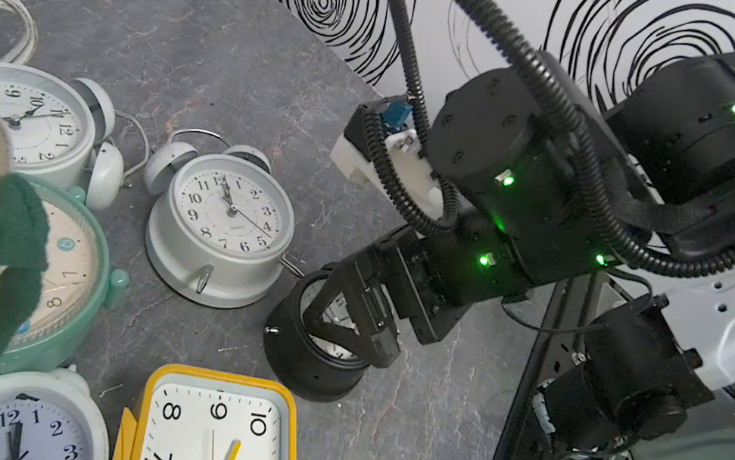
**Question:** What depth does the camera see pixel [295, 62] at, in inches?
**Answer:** Approximately 26.6 in.

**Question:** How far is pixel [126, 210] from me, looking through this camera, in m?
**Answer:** Roughly 0.402 m.

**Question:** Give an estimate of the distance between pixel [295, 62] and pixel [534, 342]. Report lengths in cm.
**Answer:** Somewhere around 44.4 cm.

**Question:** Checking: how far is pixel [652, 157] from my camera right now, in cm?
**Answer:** That's 25.1 cm.

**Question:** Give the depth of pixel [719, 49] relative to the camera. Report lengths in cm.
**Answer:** The depth is 58.9 cm.

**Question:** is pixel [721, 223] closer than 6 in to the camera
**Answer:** no

